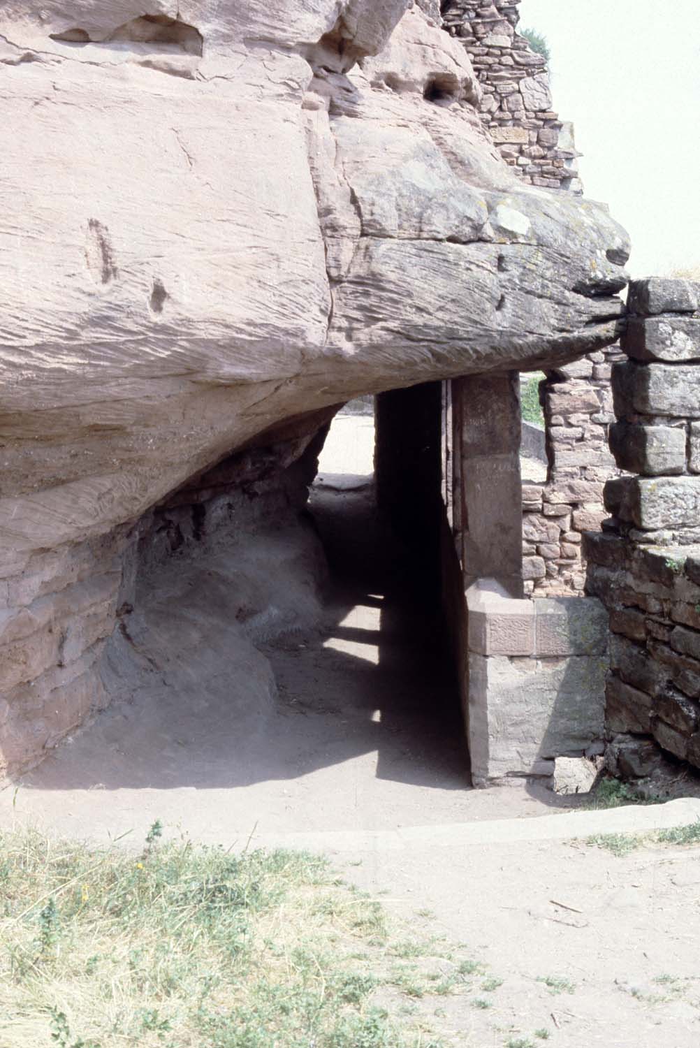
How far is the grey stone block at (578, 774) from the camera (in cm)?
640.6
